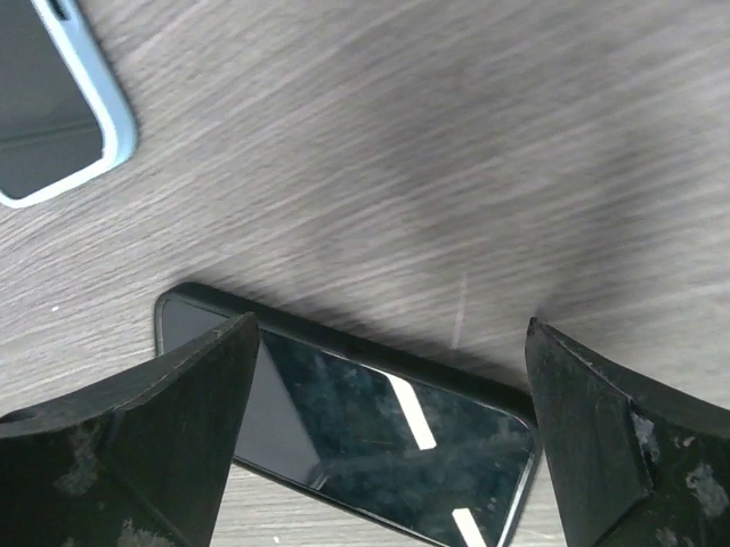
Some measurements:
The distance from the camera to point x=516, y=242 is 14.2 centimeters.
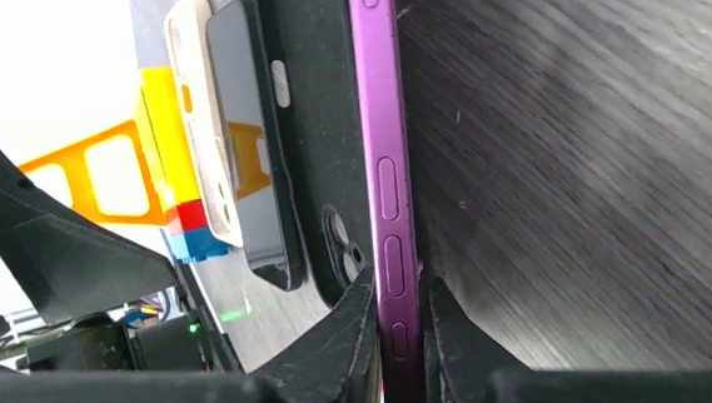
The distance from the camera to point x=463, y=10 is 13.7 centimeters.
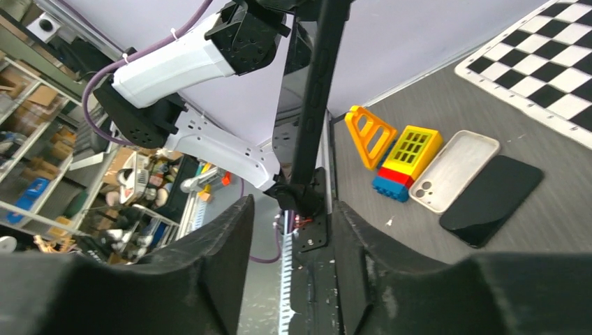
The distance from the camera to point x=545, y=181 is 41.4 centimeters.
